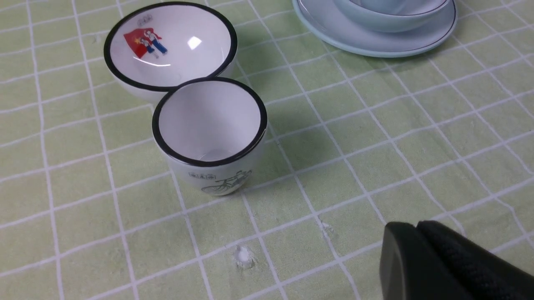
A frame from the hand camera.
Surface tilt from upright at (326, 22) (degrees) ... 78
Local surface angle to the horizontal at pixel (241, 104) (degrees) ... 68
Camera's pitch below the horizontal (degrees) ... 57
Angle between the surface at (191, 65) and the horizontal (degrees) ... 16
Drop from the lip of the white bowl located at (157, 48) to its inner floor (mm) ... 40
